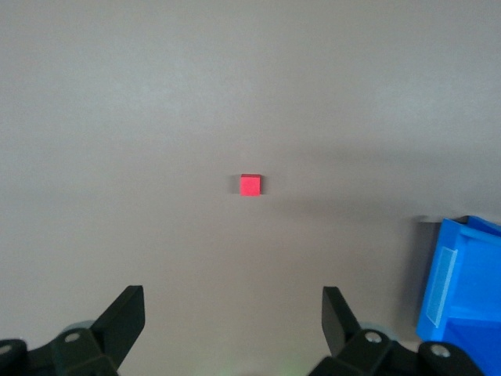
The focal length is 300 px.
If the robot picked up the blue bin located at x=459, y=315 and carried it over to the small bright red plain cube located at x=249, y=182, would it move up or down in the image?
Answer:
up
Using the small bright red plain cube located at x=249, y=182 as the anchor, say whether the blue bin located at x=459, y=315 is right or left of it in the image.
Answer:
right
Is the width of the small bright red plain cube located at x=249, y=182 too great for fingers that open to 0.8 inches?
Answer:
yes
